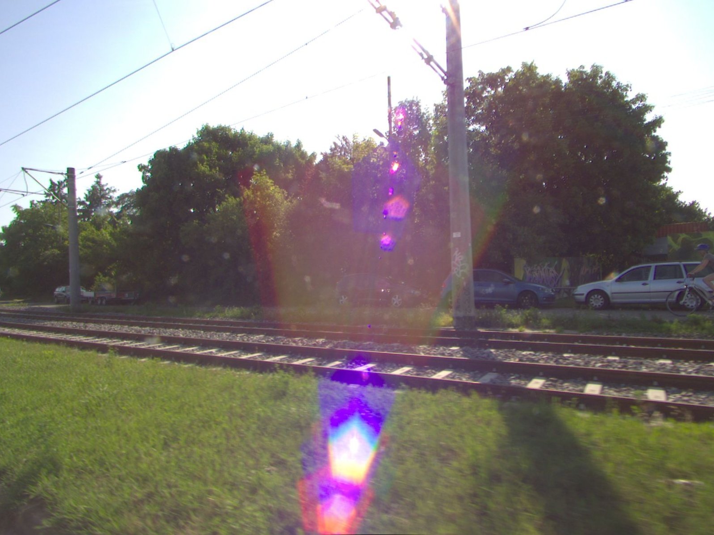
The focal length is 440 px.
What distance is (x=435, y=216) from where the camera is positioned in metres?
18.9

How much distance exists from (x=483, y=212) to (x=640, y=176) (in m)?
13.6

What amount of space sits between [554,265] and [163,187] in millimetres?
26014

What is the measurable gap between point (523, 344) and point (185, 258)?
2553 cm

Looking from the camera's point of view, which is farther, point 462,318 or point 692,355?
point 462,318

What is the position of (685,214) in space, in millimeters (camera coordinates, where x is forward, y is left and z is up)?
(55892, -42903, 6703)

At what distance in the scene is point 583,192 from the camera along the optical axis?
24887mm

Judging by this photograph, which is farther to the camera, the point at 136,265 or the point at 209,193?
the point at 136,265

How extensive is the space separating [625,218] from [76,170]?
32913 mm

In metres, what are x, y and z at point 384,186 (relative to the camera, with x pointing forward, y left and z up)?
(20.24, -1.29, 3.58)

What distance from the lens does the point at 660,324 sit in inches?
357

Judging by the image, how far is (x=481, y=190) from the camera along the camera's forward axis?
21.3 m

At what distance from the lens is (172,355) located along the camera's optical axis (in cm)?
783

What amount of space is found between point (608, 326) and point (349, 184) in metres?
13.6

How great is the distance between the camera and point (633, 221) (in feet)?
91.8

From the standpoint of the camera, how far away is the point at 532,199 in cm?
2108

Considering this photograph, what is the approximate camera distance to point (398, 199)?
21270 mm

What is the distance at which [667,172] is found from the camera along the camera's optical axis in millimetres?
26130

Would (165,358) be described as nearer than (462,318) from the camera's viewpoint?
Yes

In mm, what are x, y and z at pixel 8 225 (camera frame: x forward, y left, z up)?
(49716, 38347, 4463)

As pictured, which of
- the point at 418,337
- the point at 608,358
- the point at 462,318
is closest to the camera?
the point at 608,358

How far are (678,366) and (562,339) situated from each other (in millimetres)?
2741

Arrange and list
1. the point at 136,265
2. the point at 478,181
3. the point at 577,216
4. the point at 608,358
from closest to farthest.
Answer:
the point at 608,358
the point at 478,181
the point at 577,216
the point at 136,265
